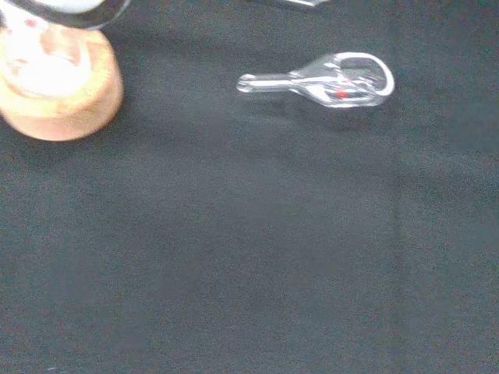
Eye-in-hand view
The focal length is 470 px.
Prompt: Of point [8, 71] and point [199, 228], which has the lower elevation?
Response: point [199, 228]

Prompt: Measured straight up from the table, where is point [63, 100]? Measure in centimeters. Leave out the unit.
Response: 2.8

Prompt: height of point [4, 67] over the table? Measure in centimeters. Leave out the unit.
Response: 3.4

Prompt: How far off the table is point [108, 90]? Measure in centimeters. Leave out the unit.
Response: 2.1

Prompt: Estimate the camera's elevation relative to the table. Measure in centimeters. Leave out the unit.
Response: 28.8

